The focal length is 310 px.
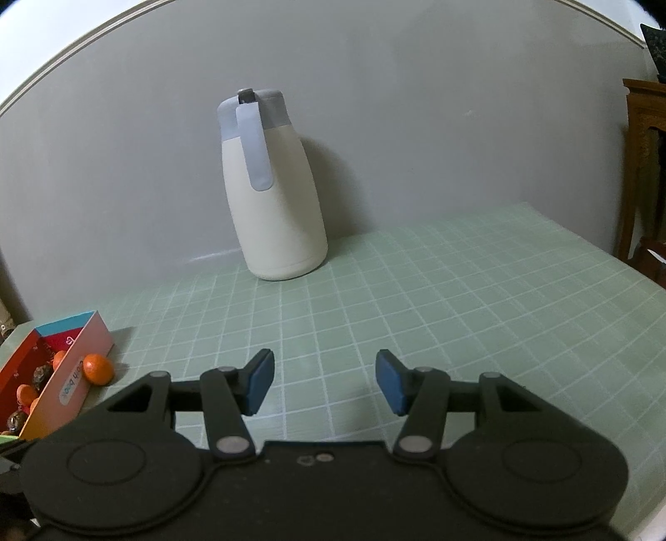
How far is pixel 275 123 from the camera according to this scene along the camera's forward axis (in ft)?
1.172

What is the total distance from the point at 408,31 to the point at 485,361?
0.529 meters

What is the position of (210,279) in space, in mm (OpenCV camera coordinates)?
(-191, -6, 494)

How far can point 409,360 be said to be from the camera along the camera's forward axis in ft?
0.857

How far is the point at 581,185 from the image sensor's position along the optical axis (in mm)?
542

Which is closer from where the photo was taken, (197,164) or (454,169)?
(197,164)

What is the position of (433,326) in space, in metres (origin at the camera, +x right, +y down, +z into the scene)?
(0.108, 0.042, 0.295)

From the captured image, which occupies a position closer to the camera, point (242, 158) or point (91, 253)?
point (242, 158)

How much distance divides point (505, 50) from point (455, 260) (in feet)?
1.530

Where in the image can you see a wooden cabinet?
[645,175]

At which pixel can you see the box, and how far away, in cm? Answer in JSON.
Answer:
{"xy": [75, 375], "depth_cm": 26.8}

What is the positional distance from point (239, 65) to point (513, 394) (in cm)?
54.9

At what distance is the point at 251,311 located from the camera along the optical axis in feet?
1.268

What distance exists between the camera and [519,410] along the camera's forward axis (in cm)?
6.9

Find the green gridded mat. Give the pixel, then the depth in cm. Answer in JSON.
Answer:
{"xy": [458, 300], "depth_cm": 32.1}

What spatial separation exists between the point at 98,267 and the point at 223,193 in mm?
332

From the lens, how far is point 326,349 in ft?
0.979

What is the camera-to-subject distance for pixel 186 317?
1.325 feet

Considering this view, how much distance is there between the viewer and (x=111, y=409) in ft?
0.208

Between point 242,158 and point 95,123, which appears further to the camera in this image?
point 95,123
